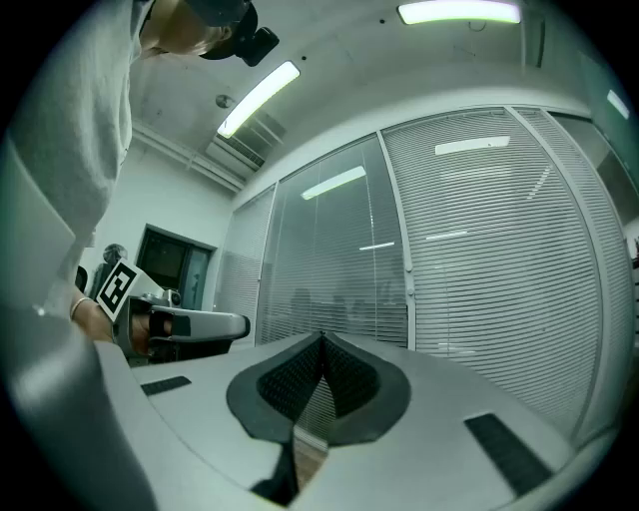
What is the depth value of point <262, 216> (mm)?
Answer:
1584 mm
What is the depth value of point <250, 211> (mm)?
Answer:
1842 mm
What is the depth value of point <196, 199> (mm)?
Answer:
1993 mm
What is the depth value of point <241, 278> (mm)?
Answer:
1494 mm
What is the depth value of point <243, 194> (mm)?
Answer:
2228 mm
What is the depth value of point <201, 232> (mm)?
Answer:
2050 mm
